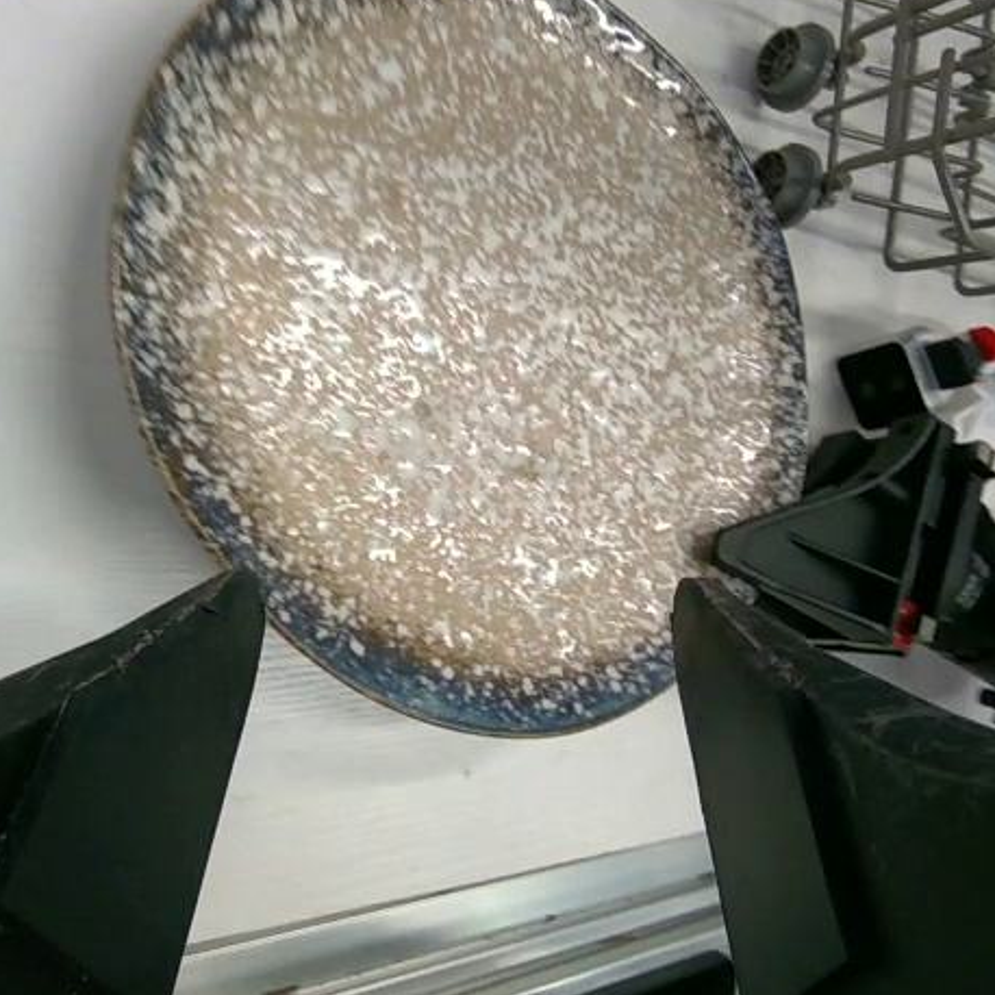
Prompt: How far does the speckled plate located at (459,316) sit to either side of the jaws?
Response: 0.8 cm to the left

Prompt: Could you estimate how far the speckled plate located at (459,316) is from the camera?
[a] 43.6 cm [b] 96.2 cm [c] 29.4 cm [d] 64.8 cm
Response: c

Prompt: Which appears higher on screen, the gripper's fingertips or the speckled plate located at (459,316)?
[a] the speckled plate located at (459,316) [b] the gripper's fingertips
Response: a

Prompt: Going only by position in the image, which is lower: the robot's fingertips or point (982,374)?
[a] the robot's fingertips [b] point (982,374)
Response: a

